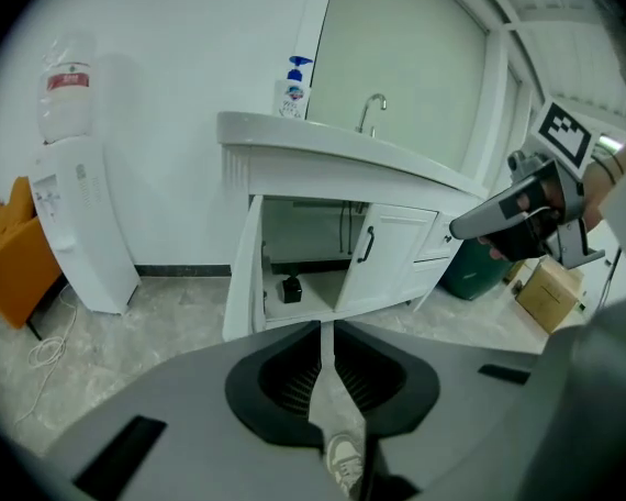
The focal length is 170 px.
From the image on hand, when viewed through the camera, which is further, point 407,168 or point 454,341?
point 454,341

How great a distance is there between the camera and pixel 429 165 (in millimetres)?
331

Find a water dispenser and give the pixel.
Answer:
[76,218]

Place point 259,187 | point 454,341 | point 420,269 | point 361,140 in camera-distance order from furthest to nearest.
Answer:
point 454,341 > point 420,269 > point 259,187 > point 361,140

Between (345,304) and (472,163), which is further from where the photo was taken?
(472,163)

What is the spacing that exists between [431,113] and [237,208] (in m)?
1.408

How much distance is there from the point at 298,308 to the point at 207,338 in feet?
1.487

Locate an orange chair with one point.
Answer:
(14, 255)

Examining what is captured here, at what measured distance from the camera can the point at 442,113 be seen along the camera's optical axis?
2.611ft

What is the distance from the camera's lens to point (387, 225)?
0.448 meters

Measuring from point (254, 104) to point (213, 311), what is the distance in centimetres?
96.7

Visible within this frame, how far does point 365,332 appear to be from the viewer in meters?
0.089

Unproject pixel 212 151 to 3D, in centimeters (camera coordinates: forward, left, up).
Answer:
(60.1, 44.5, 42.5)

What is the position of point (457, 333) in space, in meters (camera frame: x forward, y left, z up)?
(0.758, -0.887, -0.535)

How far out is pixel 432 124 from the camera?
84.1 cm

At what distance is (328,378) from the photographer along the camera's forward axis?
0.575 meters

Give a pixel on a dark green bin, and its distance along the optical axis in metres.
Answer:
(476,266), 0.769 metres

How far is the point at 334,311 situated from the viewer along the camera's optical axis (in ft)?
2.189

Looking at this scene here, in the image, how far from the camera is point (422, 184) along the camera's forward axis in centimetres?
38.6

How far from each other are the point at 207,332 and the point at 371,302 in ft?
2.509
